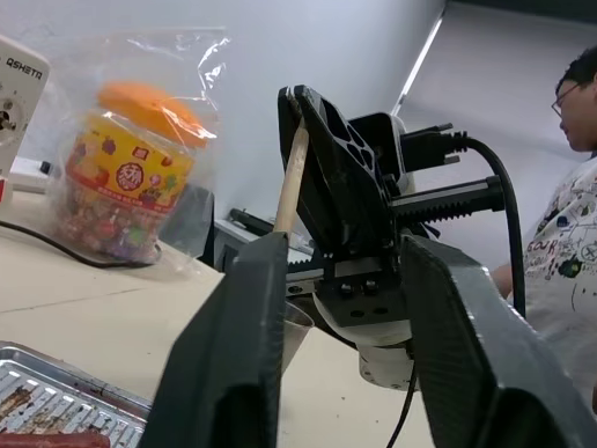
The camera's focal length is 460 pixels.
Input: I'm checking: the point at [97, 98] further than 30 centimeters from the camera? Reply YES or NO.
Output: YES.
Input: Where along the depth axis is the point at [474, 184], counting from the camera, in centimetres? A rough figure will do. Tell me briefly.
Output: The camera is 18 centimeters from the point at [474, 184].
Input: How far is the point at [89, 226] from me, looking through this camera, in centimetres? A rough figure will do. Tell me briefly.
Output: Maybe 56 centimeters.
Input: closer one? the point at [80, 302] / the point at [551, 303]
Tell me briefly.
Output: It looks like the point at [80, 302] is nearer.
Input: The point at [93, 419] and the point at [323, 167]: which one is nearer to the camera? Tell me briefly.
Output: The point at [323, 167] is closest.
